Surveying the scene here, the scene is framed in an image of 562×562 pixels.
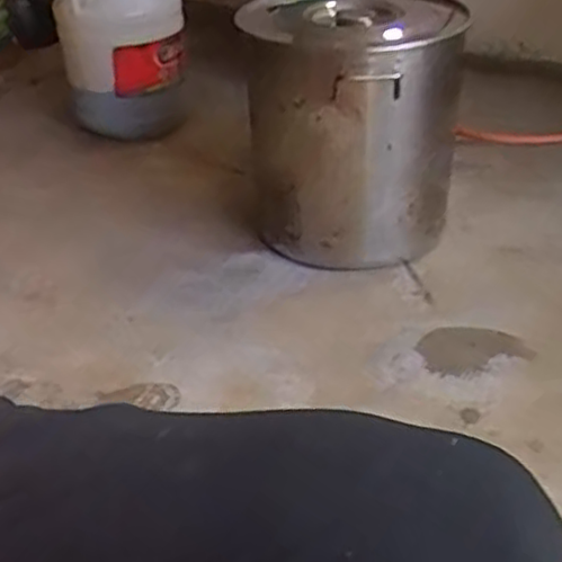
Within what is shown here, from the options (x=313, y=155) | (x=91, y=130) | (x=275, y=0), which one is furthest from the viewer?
(x=91, y=130)

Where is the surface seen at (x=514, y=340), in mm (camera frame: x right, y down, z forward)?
(325, 83, 1102)

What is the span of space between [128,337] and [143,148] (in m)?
0.554

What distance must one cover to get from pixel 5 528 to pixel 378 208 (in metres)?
0.937

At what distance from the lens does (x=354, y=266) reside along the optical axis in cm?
121.3

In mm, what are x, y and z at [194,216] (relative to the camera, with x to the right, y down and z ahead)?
(-154, -114, 1418)

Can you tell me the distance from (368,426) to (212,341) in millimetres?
802

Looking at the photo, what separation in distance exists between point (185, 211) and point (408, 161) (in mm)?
478

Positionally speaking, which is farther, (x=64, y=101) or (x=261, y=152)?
(x=64, y=101)

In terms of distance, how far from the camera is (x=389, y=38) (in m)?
1.114

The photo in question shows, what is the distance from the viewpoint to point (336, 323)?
3.648ft

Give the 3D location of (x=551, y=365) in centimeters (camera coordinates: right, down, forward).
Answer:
(37.6, 11.7, 109.5)

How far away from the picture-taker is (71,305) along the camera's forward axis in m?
1.192

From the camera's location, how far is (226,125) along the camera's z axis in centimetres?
158.5

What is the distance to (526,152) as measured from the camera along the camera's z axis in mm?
1773

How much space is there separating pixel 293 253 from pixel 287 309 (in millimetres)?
142

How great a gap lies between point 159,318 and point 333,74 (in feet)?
1.360

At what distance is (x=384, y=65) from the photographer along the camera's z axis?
3.501 ft

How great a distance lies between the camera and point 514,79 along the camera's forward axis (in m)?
2.027

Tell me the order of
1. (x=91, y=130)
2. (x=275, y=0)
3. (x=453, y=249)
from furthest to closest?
1. (x=91, y=130)
2. (x=453, y=249)
3. (x=275, y=0)

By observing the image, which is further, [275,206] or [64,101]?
[64,101]

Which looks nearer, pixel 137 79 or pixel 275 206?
pixel 275 206

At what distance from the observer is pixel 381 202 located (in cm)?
114.9
